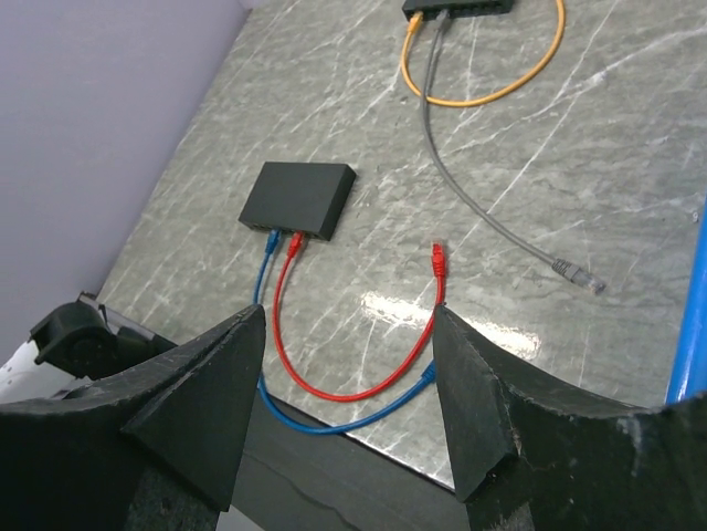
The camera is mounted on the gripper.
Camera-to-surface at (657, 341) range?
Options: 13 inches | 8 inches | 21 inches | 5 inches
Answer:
13 inches
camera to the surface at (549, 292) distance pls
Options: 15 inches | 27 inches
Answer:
15 inches
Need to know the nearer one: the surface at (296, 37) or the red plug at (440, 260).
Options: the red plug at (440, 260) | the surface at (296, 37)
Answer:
the red plug at (440, 260)
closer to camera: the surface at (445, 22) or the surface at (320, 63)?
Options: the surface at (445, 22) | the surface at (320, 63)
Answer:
the surface at (445, 22)
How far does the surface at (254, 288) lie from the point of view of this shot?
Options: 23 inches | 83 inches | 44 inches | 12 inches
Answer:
23 inches
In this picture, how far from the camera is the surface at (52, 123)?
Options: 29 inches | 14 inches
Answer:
29 inches
